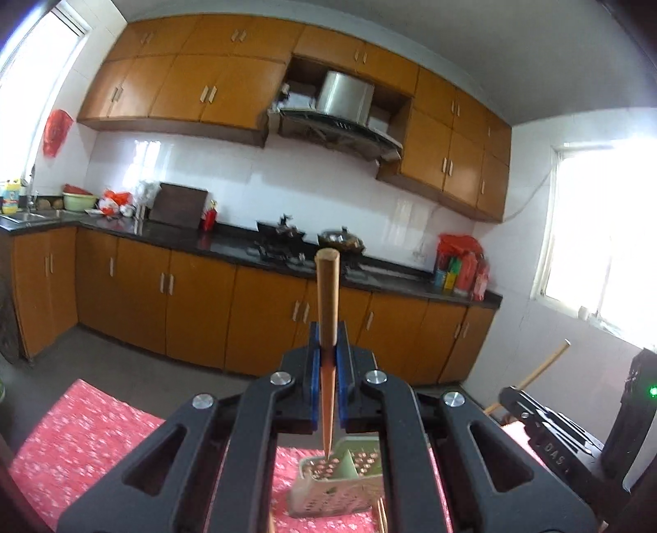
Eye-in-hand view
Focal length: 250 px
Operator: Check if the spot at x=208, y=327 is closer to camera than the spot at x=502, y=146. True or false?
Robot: true
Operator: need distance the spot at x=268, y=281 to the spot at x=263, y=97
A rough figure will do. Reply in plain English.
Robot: The distance separating the spot at x=268, y=281 and the spot at x=263, y=97 is roughly 4 feet.
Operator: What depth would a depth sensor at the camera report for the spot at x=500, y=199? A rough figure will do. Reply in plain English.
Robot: Measured from the camera, the spot at x=500, y=199 is 6 feet away.
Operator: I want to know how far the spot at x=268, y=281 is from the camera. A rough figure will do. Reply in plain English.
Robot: The spot at x=268, y=281 sits 4 feet from the camera.
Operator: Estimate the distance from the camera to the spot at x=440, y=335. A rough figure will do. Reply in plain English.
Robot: The distance from the camera to the spot at x=440, y=335 is 5 feet.
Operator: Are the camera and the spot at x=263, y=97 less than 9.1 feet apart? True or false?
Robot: true
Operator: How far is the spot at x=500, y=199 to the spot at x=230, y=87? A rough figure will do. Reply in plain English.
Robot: A string stretched from the spot at x=500, y=199 to the spot at x=230, y=87 would measure 7 feet.
